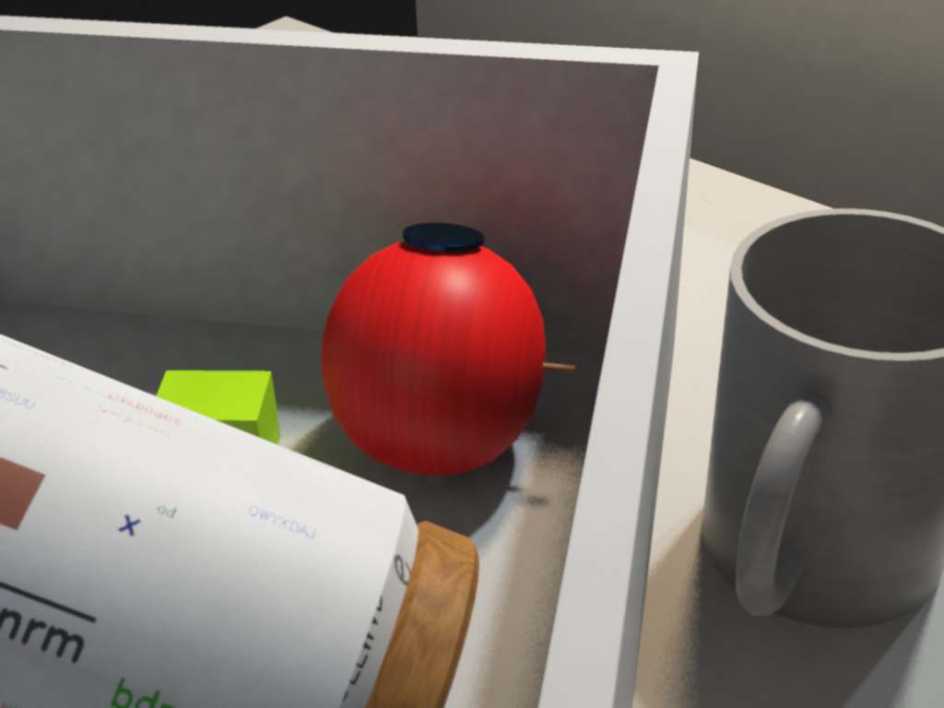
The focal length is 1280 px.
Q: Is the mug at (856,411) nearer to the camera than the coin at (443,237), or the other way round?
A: The mug.
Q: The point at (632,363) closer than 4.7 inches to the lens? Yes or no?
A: no
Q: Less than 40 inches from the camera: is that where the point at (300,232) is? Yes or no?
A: yes
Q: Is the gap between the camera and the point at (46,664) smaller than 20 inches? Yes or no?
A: yes
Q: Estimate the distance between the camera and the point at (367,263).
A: It's about 15.9 inches away.
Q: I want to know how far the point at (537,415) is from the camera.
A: 17.8 inches.
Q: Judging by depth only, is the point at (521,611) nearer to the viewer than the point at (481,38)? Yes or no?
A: yes
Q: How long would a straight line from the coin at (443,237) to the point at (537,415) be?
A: Roughly 3.3 inches.
